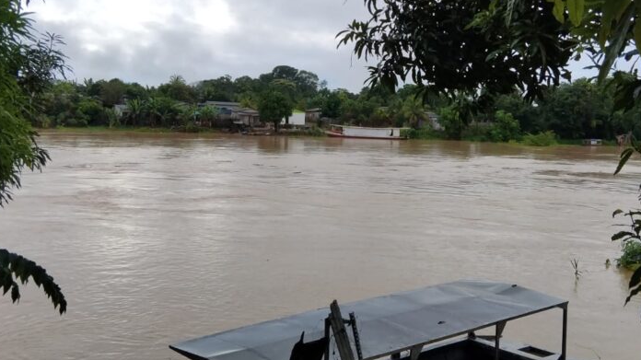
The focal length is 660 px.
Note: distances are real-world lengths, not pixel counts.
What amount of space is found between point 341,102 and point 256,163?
2659 cm

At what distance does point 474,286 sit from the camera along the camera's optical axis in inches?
245

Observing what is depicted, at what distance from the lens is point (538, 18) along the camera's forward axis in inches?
104

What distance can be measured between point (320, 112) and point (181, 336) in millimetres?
48845

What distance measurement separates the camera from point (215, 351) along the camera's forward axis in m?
4.40

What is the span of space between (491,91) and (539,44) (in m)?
0.67

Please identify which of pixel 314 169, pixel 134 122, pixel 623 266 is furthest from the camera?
pixel 134 122

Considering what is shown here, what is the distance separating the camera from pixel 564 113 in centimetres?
4772

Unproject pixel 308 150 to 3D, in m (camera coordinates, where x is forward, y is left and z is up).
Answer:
(38.52, 0.65, 1.72)

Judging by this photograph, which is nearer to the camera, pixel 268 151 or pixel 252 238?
pixel 252 238

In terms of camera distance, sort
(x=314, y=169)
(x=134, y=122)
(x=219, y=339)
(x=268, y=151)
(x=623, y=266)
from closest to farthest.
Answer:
(x=219, y=339)
(x=623, y=266)
(x=314, y=169)
(x=268, y=151)
(x=134, y=122)

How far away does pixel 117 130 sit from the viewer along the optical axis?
49489 mm

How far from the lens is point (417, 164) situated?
31.6 metres

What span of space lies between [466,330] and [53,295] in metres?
2.92

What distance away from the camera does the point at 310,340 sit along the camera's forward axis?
15.7ft

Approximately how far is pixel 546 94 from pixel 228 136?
151ft

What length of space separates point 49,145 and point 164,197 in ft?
60.8

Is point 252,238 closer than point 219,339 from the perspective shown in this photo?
No

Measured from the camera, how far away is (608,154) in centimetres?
4101

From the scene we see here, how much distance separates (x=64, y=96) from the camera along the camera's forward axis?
4313 centimetres

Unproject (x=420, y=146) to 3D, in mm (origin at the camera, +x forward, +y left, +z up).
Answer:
(45304, -6882, 2287)

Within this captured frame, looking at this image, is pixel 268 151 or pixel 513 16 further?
pixel 268 151

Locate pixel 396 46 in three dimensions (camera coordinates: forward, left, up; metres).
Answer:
(3.02, -0.35, 0.61)
